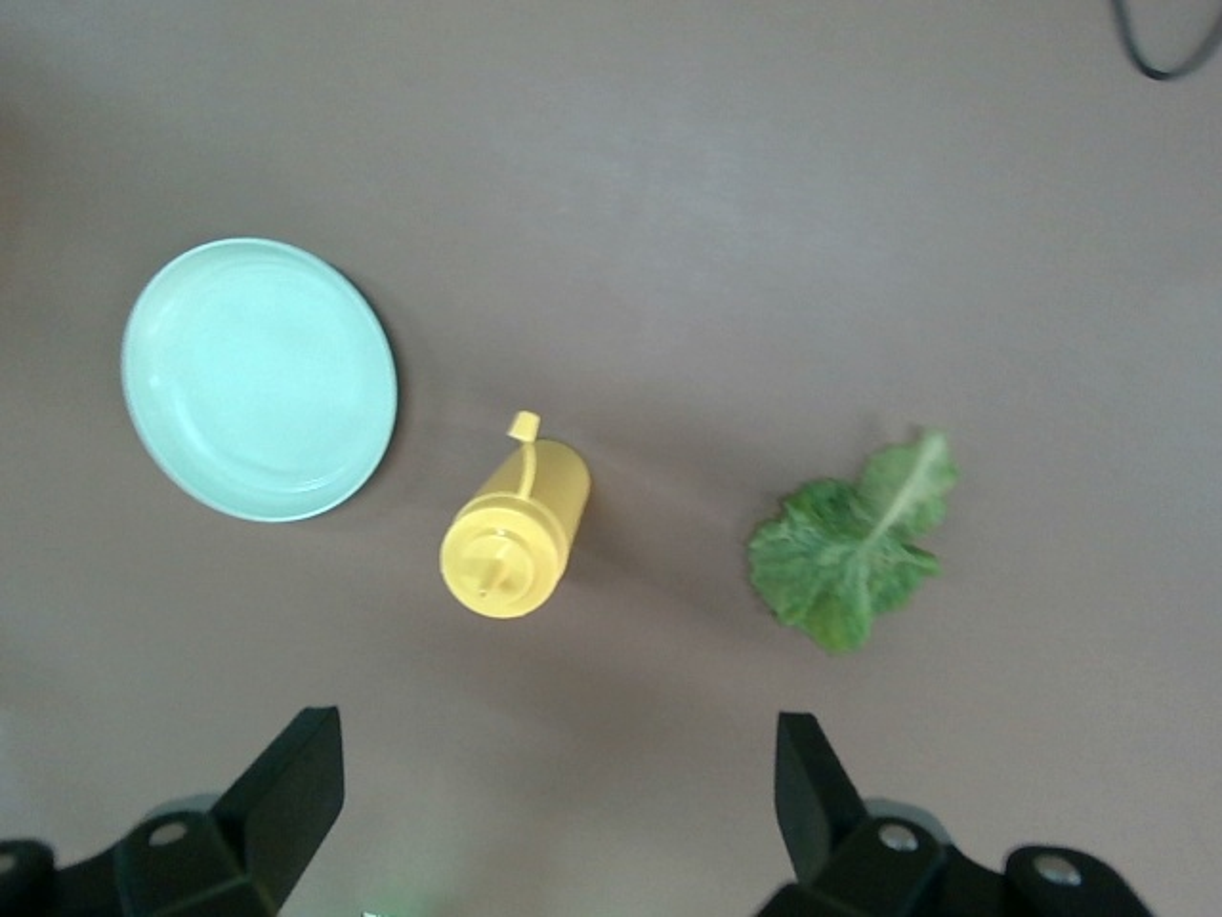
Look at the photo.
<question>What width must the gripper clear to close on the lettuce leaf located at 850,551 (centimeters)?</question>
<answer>Approx. 10.7 centimeters.</answer>
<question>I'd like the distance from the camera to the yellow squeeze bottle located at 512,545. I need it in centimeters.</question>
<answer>Approx. 36.5 centimeters.</answer>
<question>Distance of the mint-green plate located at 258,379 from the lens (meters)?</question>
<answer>Approx. 0.531 meters.</answer>
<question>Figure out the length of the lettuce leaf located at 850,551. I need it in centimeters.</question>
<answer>Approx. 16.4 centimeters.</answer>
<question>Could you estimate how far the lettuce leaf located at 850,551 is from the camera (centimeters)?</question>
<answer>Approx. 51.0 centimeters.</answer>
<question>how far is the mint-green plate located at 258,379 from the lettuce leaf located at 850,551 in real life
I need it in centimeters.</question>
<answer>Approx. 43.8 centimeters.</answer>
